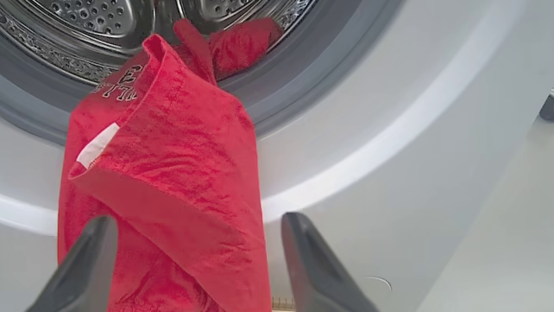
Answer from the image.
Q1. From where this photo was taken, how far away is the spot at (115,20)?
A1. 30.3 centimeters.

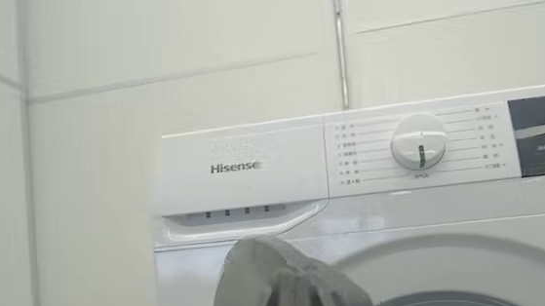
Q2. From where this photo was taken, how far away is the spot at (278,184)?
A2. 45.6 centimeters.

